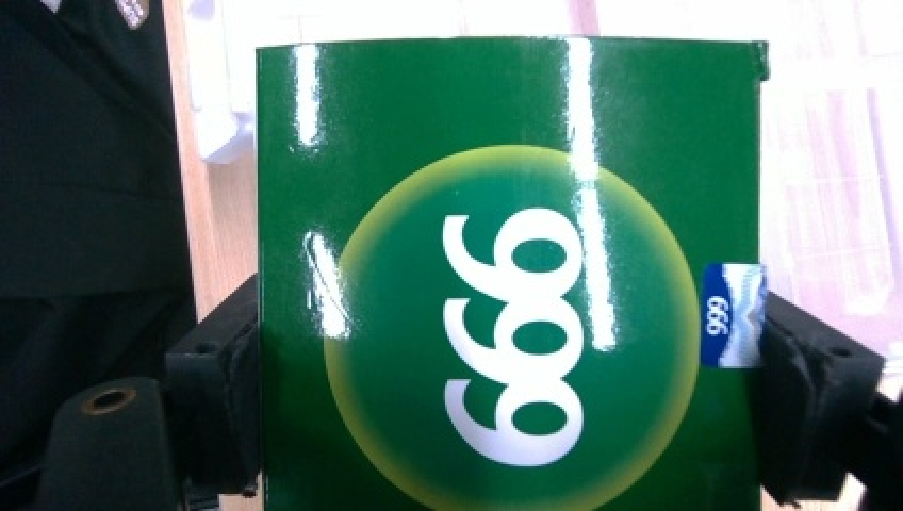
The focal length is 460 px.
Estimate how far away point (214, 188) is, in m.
0.246
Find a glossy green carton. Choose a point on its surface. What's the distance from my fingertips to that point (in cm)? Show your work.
Where the fingertips would meet: at (487, 282), depth ≈ 11.2 cm
Glossy green carton: at (510, 177), depth ≈ 6.7 cm
Forward = object depth - fingertip depth = 6.7 - 11.2 = -4.5 cm
Right of the fingertips ≈ 0.0 cm
Down from the fingertips ≈ -1.8 cm
Straight-line distance = sqrt(forward^2 + right^2 + down^2) = sqrt((-4.5)^2 + 0.0^2 + (-1.8)^2) = 4.8 cm
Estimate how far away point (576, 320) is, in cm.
6.8
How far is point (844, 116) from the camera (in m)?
0.305
